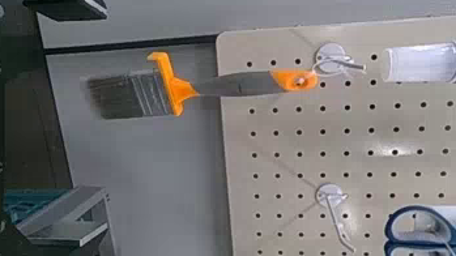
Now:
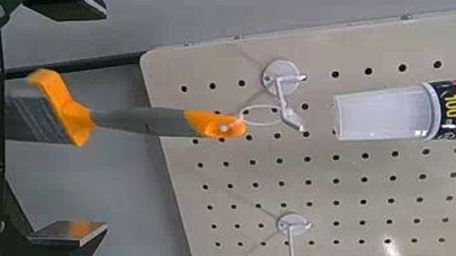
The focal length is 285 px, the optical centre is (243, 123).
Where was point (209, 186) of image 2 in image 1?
[258, 154]
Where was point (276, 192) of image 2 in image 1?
[317, 162]
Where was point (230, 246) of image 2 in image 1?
[269, 217]
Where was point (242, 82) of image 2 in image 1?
[298, 61]
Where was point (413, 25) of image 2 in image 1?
[435, 21]
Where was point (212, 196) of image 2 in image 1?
[259, 165]
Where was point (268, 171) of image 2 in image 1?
[312, 141]
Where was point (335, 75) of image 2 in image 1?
[373, 57]
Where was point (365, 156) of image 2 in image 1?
[396, 129]
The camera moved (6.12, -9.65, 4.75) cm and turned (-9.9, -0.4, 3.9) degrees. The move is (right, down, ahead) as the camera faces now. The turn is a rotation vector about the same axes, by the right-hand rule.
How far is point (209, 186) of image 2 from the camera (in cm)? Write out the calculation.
Same point in image 1: (258, 154)
Lens distortion: small
With the camera's turn undone = (258, 154) rotated by (9.9, 0.4, -3.9) degrees = (260, 103)
Disparity in y = 103 − 186 = -83 px
Pixels from centre = 103 − 123 = -20 px
Depth = (focal length × move down − pixels from centre × move ahead) / disparity = (285 × (-9.65) − (-20) × 4.75) / (-83) = (-2750.25 − (-95)) / (-83) = -2655.25 / (-83) = 32.0 cm
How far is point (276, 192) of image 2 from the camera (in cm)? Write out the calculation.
Same point in image 1: (317, 162)
Lens distortion: small
With the camera's turn undone = (317, 162) rotated by (9.9, 0.4, -3.9) degrees = (319, 107)
Disparity in y = 107 − 192 = -85 px
Pixels from centre = 107 − 123 = -16 px
Depth = (focal length × move down − pixels from centre × move ahead) / disparity = (285 × (-9.65) − (-16) × 4.75) / (-85) = (-2750.25 − (-76)) / (-85) = -2674.25 / (-85) = 31.5 cm
